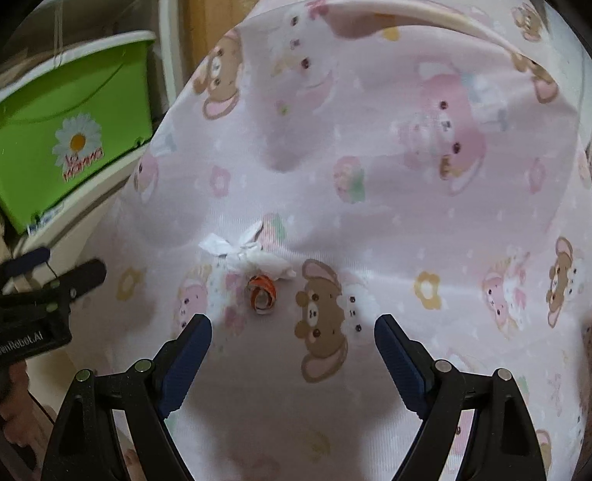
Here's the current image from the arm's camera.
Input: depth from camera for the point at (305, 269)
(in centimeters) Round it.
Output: Maybe 19 centimeters.
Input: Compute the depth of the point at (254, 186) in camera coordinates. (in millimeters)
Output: Depth: 197 millimeters.
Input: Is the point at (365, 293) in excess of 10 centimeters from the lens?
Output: Yes
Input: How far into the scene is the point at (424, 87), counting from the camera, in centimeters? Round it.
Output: Somewhere near 11 centimeters.
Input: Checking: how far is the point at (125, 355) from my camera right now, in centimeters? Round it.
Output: The depth is 13 centimeters.
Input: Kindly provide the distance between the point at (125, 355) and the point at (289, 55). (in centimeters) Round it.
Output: I get 24 centimeters.
